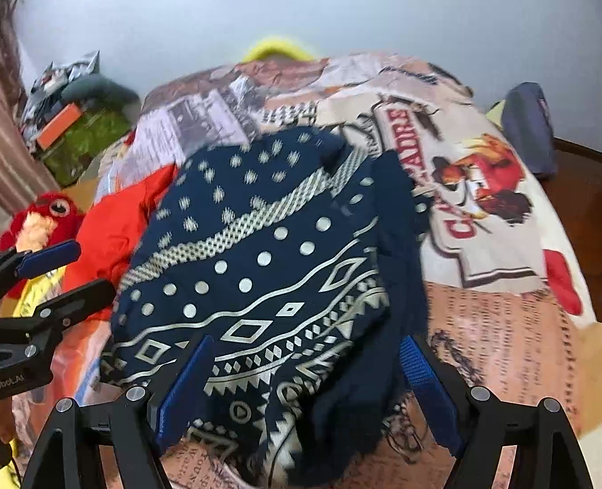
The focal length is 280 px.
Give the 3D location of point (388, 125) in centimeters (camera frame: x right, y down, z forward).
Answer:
(12.1, -17.0, 35.0)

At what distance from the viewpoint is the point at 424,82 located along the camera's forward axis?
0.420m

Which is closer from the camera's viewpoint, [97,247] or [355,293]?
[355,293]

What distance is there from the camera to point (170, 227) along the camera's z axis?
0.590 ft

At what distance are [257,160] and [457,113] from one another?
368 millimetres

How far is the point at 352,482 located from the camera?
0.411 feet

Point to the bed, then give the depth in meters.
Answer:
(515, 337), 0.172 meters

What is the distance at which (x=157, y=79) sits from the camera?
1169 mm

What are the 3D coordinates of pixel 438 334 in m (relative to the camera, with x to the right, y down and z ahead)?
(0.114, 0.073, 0.199)

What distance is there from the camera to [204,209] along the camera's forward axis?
18.5 cm

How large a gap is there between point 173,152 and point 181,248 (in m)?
0.349

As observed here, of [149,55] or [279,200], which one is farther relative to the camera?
[149,55]

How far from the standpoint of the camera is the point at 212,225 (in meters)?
0.177

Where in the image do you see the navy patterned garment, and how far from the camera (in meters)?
(269, 256), 0.161 meters

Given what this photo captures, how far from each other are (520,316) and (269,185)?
0.776ft

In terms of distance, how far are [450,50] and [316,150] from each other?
4.083 ft

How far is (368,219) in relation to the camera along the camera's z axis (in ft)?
0.572

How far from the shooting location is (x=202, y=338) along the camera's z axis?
10.0cm
